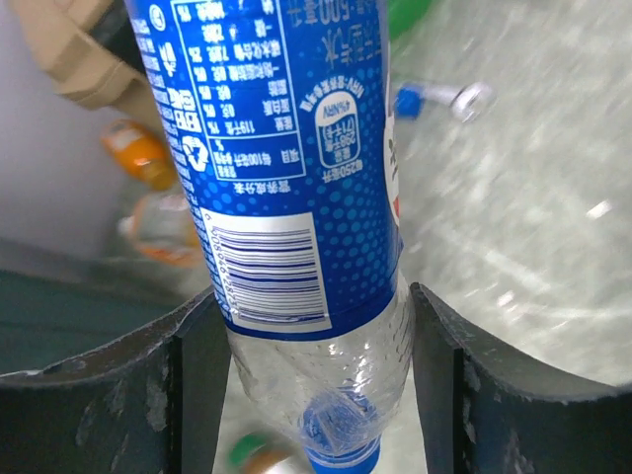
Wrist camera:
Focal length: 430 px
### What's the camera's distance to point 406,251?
416 millimeters.

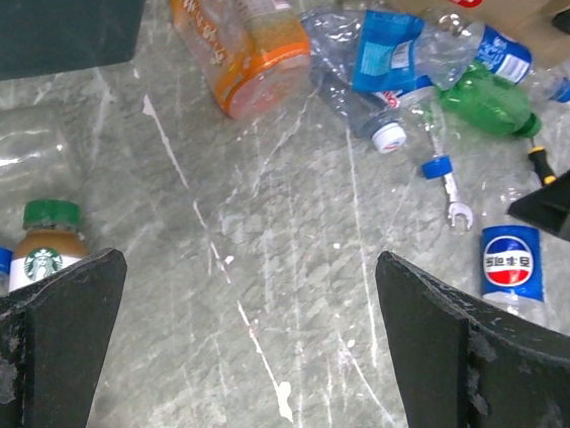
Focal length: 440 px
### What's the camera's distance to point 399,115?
464 millimeters.

